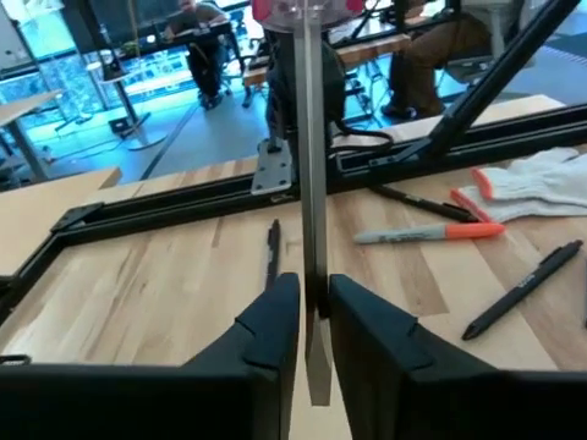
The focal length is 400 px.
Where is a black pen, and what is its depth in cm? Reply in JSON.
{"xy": [565, 251], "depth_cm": 31.3}
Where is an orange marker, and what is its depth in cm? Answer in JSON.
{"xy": [465, 230], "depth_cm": 36.0}
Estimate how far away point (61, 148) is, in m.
4.06
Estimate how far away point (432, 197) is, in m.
0.43
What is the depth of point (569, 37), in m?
3.07
